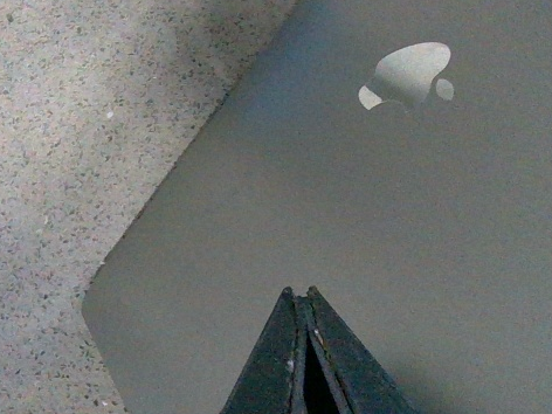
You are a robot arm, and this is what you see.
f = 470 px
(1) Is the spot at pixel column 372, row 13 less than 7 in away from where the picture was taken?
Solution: No.
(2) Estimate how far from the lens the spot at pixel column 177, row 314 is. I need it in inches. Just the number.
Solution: 8.4
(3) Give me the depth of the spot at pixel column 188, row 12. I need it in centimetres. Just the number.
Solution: 26.0
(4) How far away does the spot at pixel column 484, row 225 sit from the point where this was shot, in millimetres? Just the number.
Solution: 199
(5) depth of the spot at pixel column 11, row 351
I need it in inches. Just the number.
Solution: 8.8
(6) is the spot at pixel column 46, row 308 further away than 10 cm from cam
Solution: Yes.
